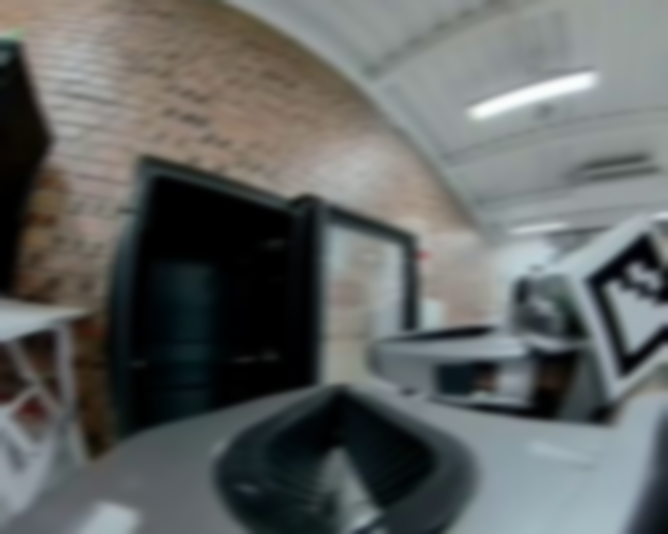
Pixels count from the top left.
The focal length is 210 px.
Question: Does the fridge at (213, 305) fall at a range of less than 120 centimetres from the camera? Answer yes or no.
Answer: Yes

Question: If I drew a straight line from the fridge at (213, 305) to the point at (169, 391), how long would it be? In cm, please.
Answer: 30 centimetres

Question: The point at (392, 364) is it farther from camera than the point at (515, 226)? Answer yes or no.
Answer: No

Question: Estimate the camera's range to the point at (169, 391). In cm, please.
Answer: 49 centimetres

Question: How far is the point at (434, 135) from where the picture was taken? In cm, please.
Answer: 239 centimetres

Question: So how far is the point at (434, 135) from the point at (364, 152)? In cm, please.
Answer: 172 centimetres

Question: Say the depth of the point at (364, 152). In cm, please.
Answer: 137 centimetres

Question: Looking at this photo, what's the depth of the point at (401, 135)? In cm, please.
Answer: 182 centimetres

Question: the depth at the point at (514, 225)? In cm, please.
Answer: 405 centimetres

